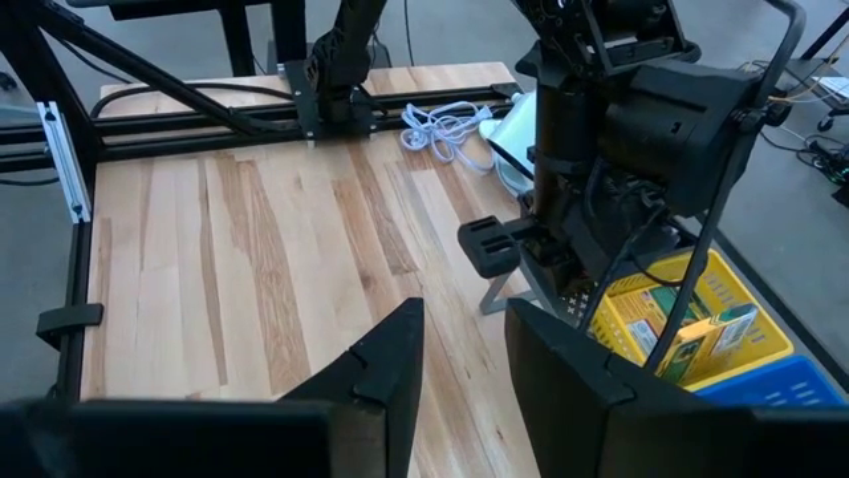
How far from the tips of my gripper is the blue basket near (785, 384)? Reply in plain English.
Distance is 412 mm.
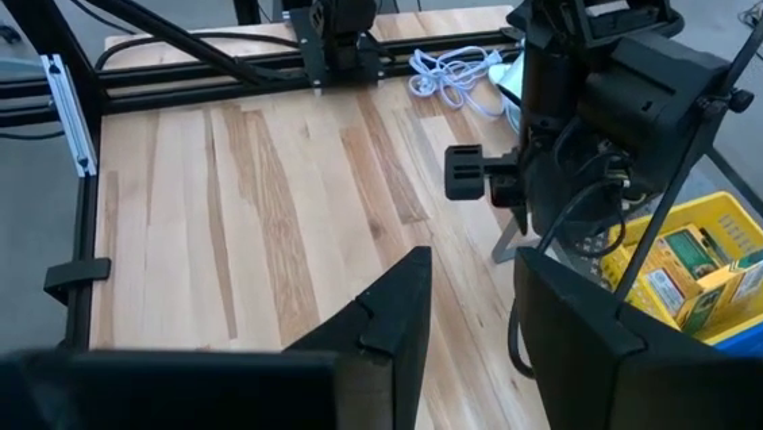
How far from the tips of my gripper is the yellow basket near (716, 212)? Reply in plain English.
Distance is 422 mm.
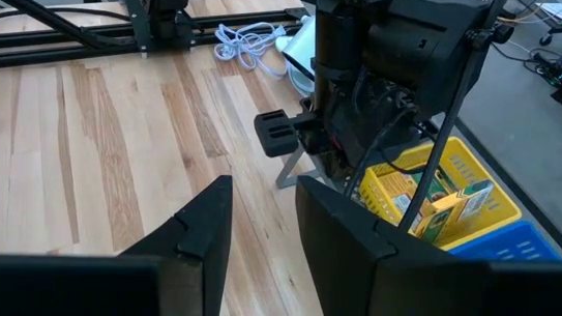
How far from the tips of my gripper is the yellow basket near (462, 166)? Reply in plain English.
Distance is 419 mm.
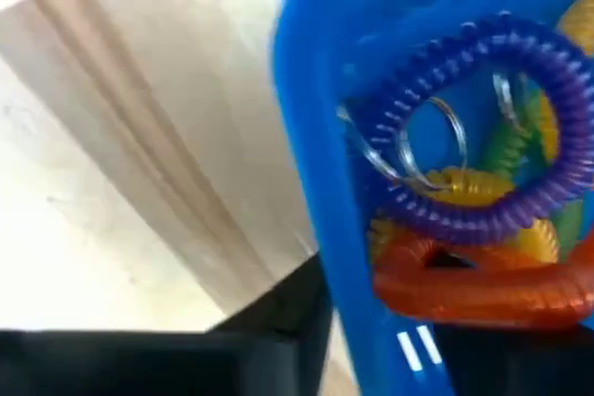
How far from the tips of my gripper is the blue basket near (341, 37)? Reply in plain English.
Distance is 64 mm.
